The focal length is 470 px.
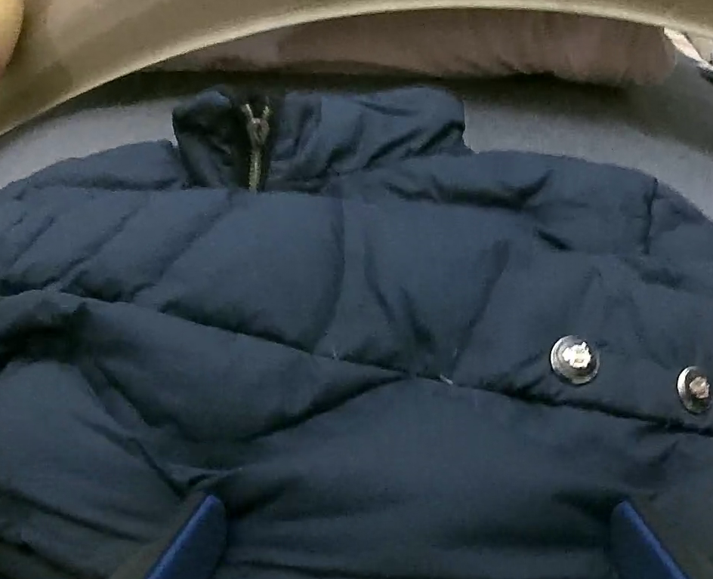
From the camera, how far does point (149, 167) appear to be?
0.23 m

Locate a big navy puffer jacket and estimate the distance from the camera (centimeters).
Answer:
(377,358), 12.3 centimeters

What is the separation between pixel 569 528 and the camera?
0.287 feet

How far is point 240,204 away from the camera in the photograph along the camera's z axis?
0.16 metres

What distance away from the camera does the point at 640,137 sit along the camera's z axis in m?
0.32

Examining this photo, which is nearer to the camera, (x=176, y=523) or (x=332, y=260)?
(x=176, y=523)

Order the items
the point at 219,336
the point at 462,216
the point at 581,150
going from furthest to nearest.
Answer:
the point at 581,150 > the point at 462,216 > the point at 219,336

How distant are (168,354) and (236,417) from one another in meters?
0.03

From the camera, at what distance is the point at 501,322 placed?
13.2 centimetres

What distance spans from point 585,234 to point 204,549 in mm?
175

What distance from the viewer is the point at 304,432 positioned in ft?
0.36

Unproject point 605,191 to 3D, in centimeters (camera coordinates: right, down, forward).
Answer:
(11.0, -4.8, 18.2)

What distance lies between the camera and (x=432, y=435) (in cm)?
10.6

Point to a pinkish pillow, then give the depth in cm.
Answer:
(467, 48), 40.1 cm

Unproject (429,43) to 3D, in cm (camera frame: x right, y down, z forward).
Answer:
(6.4, -24.7, 40.5)

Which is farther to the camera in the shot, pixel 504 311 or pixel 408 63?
pixel 408 63

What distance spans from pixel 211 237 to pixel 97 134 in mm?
314

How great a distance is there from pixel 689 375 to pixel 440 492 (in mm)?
85

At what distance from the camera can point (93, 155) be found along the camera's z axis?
0.26 meters
